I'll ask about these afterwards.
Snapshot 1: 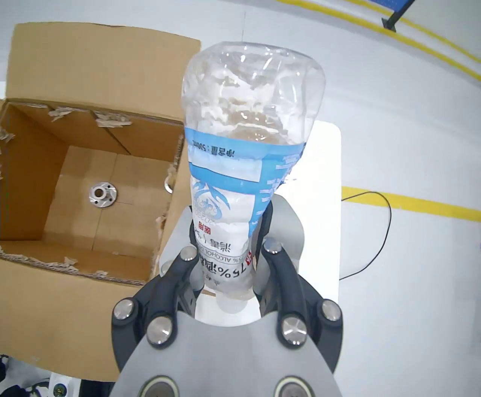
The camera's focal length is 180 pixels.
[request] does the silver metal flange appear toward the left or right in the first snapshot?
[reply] Left.
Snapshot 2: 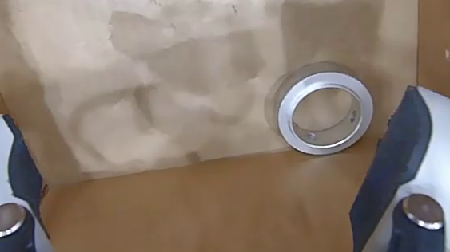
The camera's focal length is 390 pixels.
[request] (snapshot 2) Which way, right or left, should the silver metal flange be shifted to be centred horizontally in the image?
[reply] Left.
